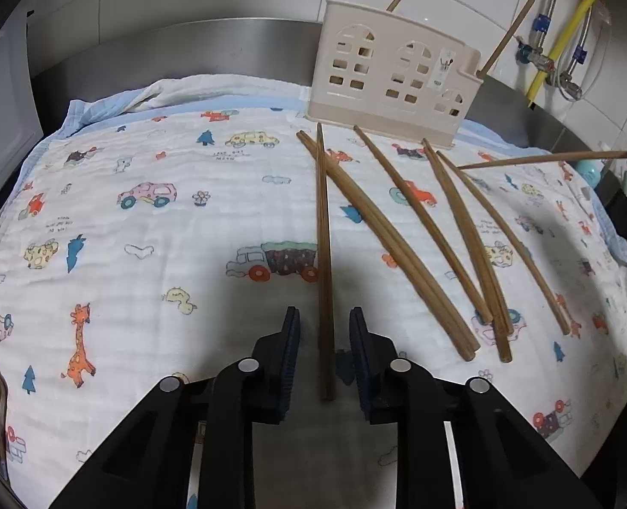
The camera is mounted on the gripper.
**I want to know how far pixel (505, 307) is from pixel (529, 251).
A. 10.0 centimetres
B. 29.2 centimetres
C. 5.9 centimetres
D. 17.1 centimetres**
A

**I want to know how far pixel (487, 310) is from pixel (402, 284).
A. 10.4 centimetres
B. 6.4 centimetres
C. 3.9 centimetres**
B

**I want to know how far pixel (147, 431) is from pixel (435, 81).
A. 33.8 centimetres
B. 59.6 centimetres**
A

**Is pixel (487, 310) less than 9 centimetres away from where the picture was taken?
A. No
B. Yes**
A

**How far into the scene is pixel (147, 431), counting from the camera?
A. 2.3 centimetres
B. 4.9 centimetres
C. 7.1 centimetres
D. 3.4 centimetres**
B

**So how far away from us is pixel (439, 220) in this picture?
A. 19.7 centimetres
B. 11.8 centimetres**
A

